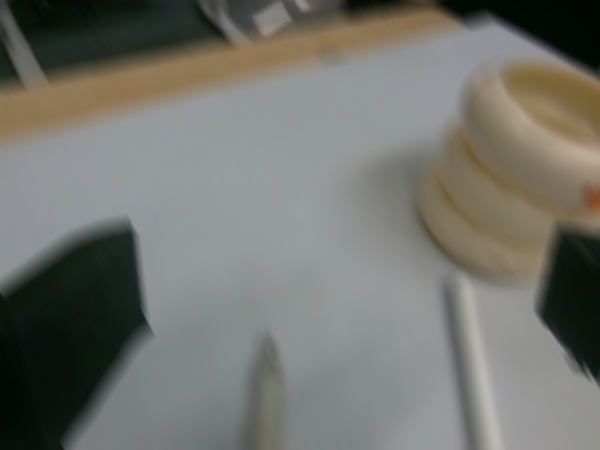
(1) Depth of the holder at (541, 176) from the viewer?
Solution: Close to 19.4 centimeters.
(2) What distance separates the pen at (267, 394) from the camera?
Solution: 18.5 centimeters from the camera.
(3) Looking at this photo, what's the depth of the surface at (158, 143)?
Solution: I'd say 28.8 centimeters.
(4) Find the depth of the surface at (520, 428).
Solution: Estimated at 19.6 centimeters.
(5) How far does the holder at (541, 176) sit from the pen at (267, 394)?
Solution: About 16.5 centimeters apart.
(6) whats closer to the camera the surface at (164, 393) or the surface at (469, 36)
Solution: The surface at (164, 393) is closer to the camera.
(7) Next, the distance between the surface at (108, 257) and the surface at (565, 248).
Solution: About 8.9 centimeters, straight-line.
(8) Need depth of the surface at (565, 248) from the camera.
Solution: About 8.1 centimeters from the camera.
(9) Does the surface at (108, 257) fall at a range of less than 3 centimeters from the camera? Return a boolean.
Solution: False
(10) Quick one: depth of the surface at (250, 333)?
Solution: The surface at (250, 333) sits about 20.7 centimeters away.
